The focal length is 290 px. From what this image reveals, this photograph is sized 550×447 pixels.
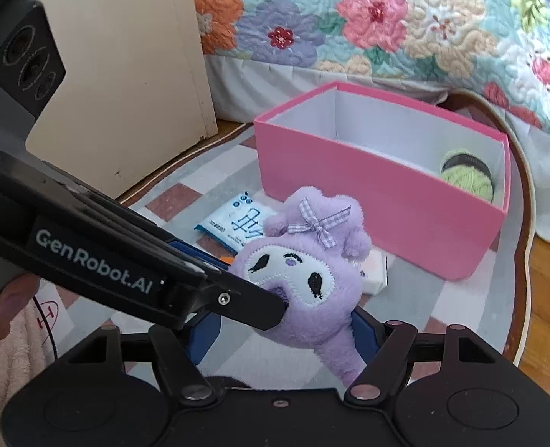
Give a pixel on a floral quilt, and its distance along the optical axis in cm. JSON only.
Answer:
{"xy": [397, 28], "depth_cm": 35.2}

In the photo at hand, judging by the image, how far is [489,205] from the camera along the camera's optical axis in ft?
0.614

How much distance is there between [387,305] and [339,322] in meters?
0.149

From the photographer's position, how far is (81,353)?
0.204 feet

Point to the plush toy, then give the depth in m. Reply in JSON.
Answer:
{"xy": [304, 274], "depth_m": 0.142}

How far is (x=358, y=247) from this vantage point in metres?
0.153

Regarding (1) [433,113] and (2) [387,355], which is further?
(1) [433,113]

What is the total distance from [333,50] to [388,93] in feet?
0.518

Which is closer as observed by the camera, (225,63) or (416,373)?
(416,373)

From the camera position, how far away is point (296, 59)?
471 millimetres

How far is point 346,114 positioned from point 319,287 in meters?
0.391

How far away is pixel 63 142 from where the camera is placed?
0.315 metres

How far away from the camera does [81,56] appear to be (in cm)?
28.0

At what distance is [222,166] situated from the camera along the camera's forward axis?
1.504ft

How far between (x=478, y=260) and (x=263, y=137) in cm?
26.6

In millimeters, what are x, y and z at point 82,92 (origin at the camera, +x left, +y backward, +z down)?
(273, -308, -192)

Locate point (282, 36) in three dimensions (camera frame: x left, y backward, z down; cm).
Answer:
(-1.2, -45.1, -35.0)

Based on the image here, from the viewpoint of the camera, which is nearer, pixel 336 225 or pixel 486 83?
pixel 336 225

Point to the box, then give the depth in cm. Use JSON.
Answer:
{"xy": [377, 194], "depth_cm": 26.6}

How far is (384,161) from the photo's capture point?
23.9cm
